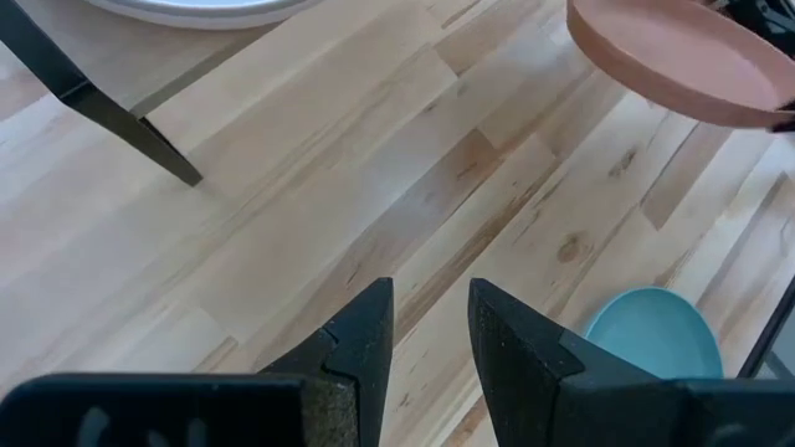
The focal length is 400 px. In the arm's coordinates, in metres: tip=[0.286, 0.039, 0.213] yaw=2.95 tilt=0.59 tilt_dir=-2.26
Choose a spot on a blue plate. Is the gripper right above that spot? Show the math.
Blue plate: at (647, 328)
Going straight down, the gripper lands at: (328, 295)
Gap right in the image ≈ 0.331 m
Gap up in the image ≈ -0.037 m
Image right, in the arm's axes = (cos(yaw), sin(yaw)) = (cos(2.95), sin(2.95)) = (-0.982, 0.190)
Image up, in the arm's axes = (-sin(yaw), cos(yaw)) = (-0.190, -0.982)
Move = gap right · image right + gap up · image up = 0.331 · (-0.982, 0.190) + (-0.037) · (-0.190, -0.982) = (-0.318, 0.099) m
Goal = tip + move = (0.286, 0.039) + (-0.318, 0.099) = (-0.032, 0.138) m
Distance to move = √((-0.318)² + 0.099²) = 0.333 m
Lined up (within 0.02 m)? 0.333 ≥ 0.02, so no
